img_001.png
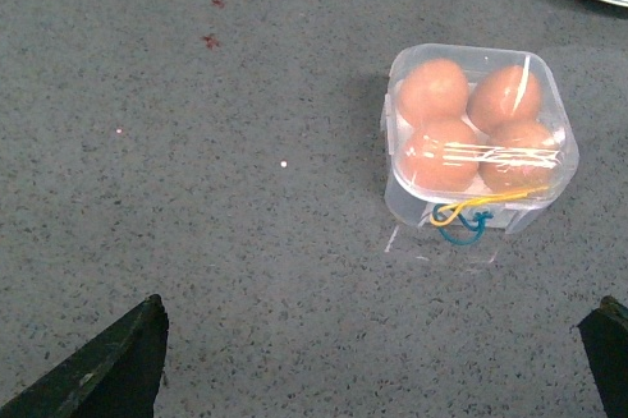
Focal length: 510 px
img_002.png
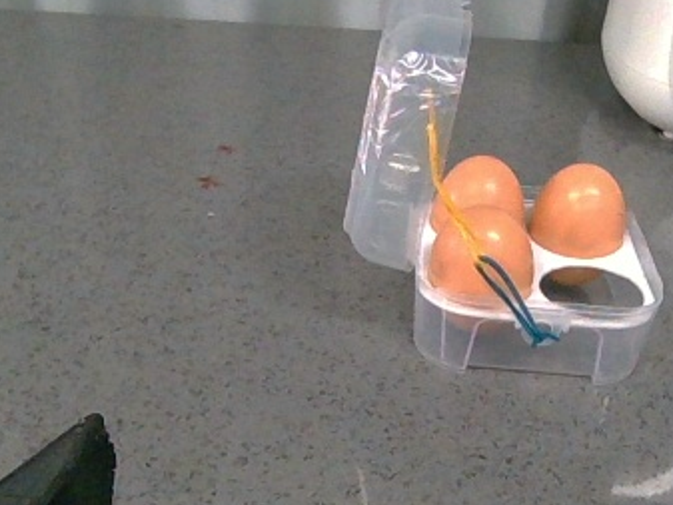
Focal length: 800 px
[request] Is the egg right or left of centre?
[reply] right
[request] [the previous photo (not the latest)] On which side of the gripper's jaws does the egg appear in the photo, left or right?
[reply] right
